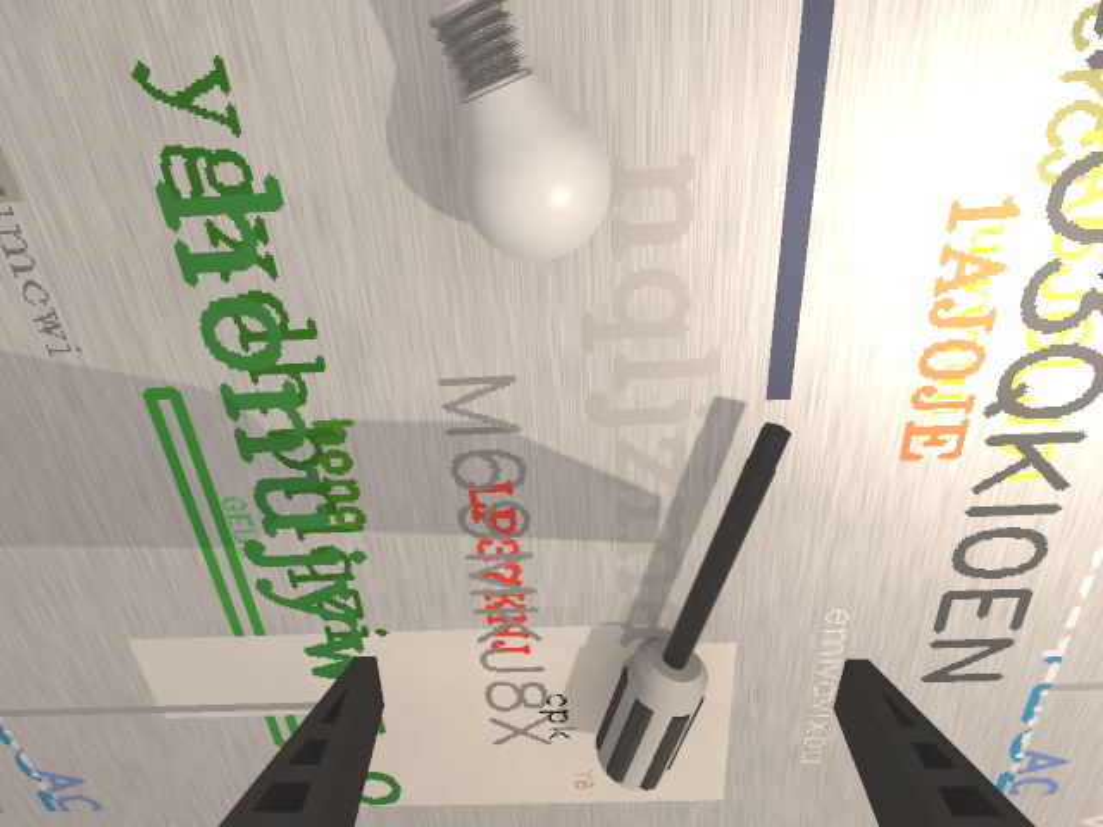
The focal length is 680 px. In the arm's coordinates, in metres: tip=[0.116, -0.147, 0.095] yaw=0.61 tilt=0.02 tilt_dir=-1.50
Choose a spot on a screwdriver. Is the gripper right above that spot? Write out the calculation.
Screwdriver: pixel (669, 667)
Going straight down, the gripper lands at: (599, 534)
Error right in the image ≈ 0.019 m
Error up in the image ≈ -0.033 m
Image right, in the arm's axes = (cos(yaw), sin(yaw)) = (cos(0.61), sin(0.61)) = (0.820, 0.573)
Image up, in the arm's axes = (-sin(yaw), cos(yaw)) = (-0.573, 0.820)
Move = error right × image right + error up × image up = 0.019 × (0.820, 0.573) + (-0.033) × (-0.573, 0.820) = (0.034, -0.016) m
New position = tip + move = (0.116, -0.147) + (0.034, -0.016) = (0.150, -0.163) m
Length of the move = √(0.034² + (-0.016)²) = 0.038 m
Lined up (within 0.02 m)? 0.038 ≥ 0.02, so no
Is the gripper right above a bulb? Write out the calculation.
Bulb: pixel (519, 143)
Going straight down, the gripper lands at: (599, 534)
Error right in the image ≈ -0.018 m
Error up in the image ≈ 0.100 m
Image right, in the arm's axes = (cos(yaw), sin(yaw)) = (cos(0.61), sin(0.61)) = (0.820, 0.573)
Image up, in the arm's axes = (-sin(yaw), cos(yaw)) = (-0.573, 0.820)
Move = error right × image right + error up × image up = -0.018 × (0.820, 0.573) + 0.100 × (-0.573, 0.820) = (-0.072, 0.072) m
New position = tip + move = (0.116, -0.147) + (-0.072, 0.072) = (0.044, -0.075) m
Length of the move = √((-0.072)² + 0.072²) = 0.102 m
Lined up (within 0.02 m)? 0.102 ≥ 0.02, so no
